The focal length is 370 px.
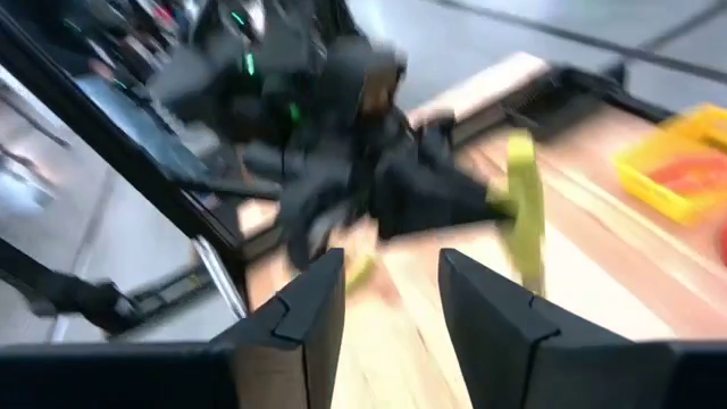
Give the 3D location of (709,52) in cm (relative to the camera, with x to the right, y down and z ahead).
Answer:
(182.8, -78.3, 192.7)

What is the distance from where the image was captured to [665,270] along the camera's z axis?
42.7cm

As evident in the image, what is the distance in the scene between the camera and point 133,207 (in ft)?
9.74

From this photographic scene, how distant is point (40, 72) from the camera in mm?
427

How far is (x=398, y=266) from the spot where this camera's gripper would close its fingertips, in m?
0.47

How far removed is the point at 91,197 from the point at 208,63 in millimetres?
4041

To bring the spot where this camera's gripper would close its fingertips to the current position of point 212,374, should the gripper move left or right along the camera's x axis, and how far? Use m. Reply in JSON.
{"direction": "left", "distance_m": 0.025}

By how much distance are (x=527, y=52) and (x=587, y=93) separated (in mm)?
2168

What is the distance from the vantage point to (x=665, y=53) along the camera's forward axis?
2.04 metres

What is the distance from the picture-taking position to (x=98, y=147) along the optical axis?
494mm

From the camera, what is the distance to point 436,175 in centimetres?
21.8

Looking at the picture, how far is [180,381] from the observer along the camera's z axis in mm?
35

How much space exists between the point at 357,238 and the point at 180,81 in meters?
0.46

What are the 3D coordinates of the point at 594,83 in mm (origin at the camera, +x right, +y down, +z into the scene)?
(405, -206, 635)

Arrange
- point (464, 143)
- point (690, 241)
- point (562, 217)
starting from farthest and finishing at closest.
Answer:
1. point (464, 143)
2. point (562, 217)
3. point (690, 241)

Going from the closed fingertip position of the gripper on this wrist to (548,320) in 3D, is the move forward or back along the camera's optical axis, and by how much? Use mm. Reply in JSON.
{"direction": "back", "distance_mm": 44}

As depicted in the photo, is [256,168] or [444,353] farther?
[444,353]

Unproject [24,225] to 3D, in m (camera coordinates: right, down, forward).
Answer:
(-3.278, 0.229, 3.556)

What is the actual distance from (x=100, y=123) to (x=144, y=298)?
1.263 ft

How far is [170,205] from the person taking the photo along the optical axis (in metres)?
0.58

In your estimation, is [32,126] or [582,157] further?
[32,126]

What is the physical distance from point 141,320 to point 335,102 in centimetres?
68.0

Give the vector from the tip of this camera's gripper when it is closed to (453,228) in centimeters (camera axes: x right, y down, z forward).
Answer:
(4.4, -0.3, 11.0)

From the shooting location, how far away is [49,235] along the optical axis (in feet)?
10.52

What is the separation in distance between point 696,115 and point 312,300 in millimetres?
641

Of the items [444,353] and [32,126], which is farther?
[32,126]

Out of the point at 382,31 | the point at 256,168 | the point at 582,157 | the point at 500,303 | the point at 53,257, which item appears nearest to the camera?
the point at 500,303
